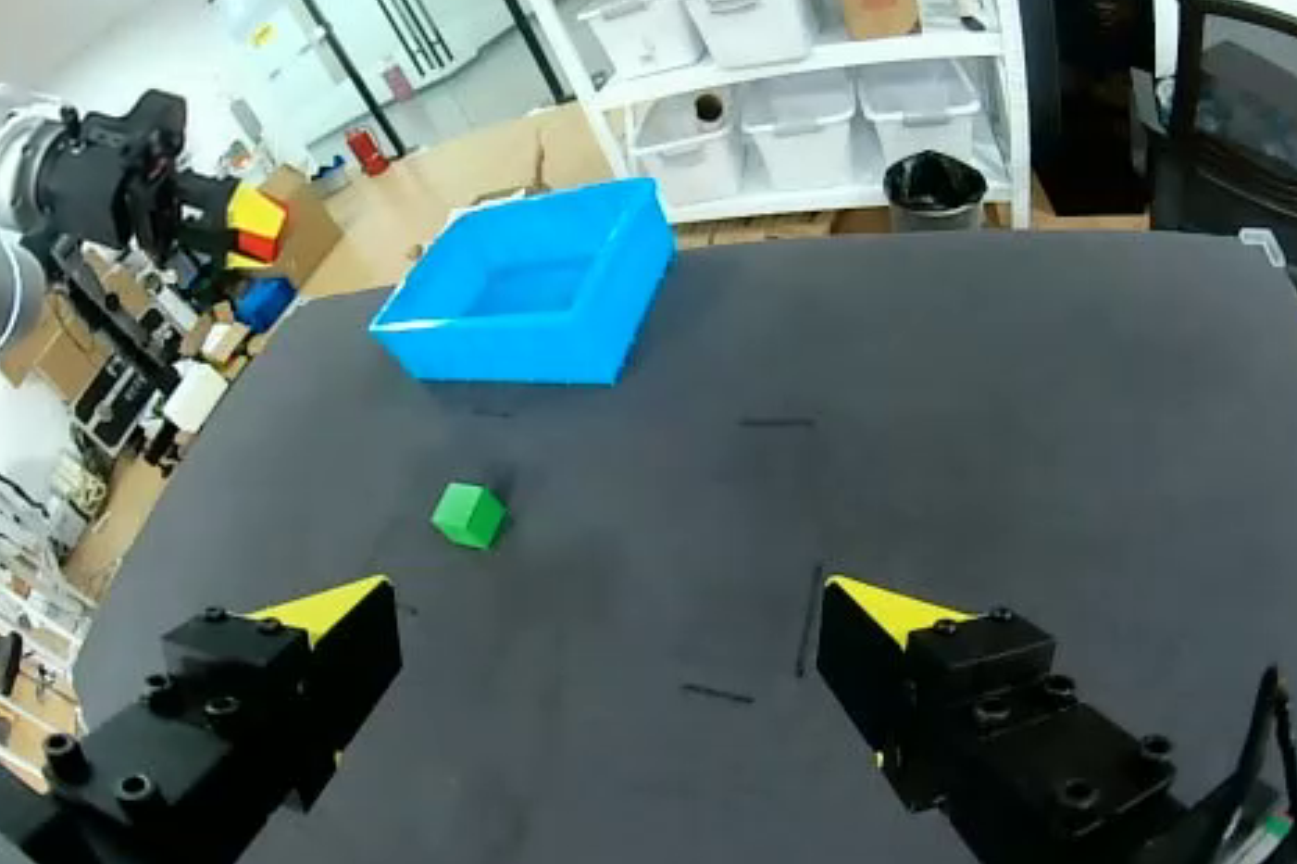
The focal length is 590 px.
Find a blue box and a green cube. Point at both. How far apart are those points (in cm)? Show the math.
Blue box: pixel (531, 290), depth ≈ 54.5 cm
Green cube: pixel (467, 515), depth ≈ 34.7 cm
Gap across the image ≈ 16.9 cm
Depth gap = 54.5 - 34.7 = 19.8 cm
Straight-line distance = √(gap across the image² + depth gap²) = √(16.9² + 19.8²) = 26.0 cm
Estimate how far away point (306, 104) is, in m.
3.703
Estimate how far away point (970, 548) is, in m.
0.241
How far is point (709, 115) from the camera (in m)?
1.377
